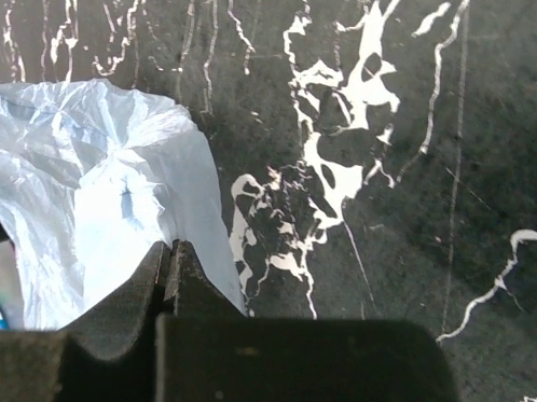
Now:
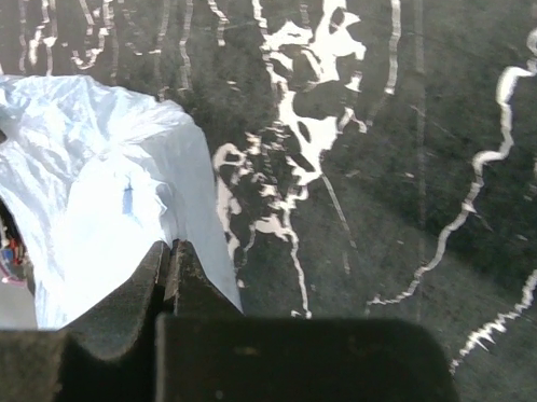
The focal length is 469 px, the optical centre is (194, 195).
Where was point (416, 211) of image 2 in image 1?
[442, 276]
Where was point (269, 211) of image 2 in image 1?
[285, 249]
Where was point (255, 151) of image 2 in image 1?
[274, 186]
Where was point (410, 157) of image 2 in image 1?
[440, 221]
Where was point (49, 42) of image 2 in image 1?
[70, 43]
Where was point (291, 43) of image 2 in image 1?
[320, 83]
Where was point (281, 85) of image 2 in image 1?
[308, 125]
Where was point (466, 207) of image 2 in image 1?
[497, 282]
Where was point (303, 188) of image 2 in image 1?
[323, 232]
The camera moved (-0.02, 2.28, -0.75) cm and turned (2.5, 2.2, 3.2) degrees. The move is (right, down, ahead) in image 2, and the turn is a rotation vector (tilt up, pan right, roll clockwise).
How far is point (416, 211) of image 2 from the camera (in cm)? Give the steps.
In image 1: (442, 276)
Lens distortion: small
With the camera's turn undone = (442, 276) rotated by (-2.5, -2.2, -3.2) degrees = (426, 282)
Disparity in y = 282 - 211 = 71 px
Pixels from centre = 282 - 195 = 87 px
Depth = (focal length * move down - pixels from centre * move ahead) / disparity = (469 * 2.28 - 87 * (-0.75)) / 71 = (1069.32 - (-65.25)) / 71 = 1134.57 / 71 = 16.0 cm
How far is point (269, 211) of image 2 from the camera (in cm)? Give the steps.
In image 1: (285, 249)
Lens distortion: small
With the camera's turn undone = (285, 249) rotated by (-2.5, -2.2, -3.2) degrees = (270, 265)
Disparity in y = 265 - 211 = 54 px
Pixels from centre = 265 - 195 = 70 px
Depth = (focal length * move down - pixels from centre * move ahead) / disparity = (469 * 2.28 - 70 * (-0.75)) / 54 = (1069.32 - (-52.5)) / 54 = 1121.82 / 54 = 20.8 cm
